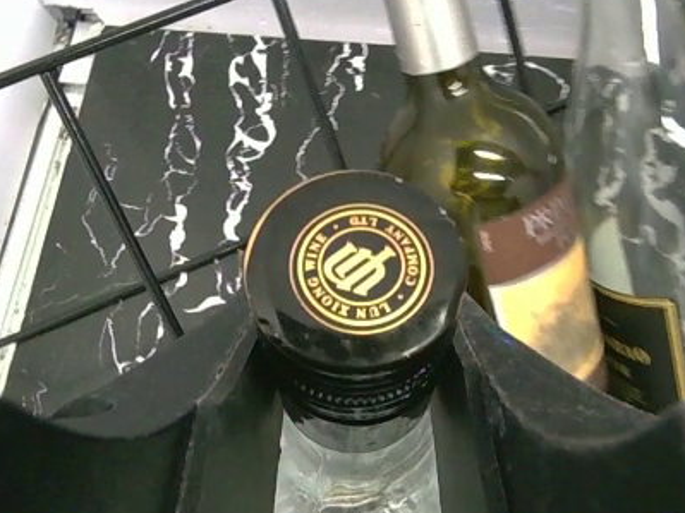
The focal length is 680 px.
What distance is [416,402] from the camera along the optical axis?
0.251ft

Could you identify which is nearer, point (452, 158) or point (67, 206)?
point (452, 158)

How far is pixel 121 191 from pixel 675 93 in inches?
12.68

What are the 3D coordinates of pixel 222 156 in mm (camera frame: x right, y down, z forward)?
(-76, -64, 429)

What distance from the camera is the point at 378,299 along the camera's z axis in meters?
0.096

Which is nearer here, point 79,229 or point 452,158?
point 452,158

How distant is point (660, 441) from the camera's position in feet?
0.113

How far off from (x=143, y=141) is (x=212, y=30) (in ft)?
0.315

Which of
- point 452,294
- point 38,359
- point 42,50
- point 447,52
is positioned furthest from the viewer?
point 42,50

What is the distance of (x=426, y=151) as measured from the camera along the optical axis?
0.797ft

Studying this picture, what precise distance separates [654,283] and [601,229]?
0.104ft

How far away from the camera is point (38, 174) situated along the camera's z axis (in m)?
0.452

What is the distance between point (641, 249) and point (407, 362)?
211 mm

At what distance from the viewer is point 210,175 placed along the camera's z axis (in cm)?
42.6

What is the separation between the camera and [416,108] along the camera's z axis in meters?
0.245

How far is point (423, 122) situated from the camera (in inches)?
9.59

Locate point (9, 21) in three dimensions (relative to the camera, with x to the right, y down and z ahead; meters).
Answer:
(-0.223, -0.158, 0.444)

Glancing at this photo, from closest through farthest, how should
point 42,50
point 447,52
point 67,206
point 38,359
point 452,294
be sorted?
point 452,294 → point 447,52 → point 38,359 → point 67,206 → point 42,50

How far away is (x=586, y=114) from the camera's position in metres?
0.260

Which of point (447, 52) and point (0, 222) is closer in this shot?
point (447, 52)

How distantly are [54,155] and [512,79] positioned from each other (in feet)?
1.024

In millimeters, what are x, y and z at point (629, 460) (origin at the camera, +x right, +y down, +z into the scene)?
(14, 10, 33)

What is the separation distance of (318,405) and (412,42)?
0.540 feet
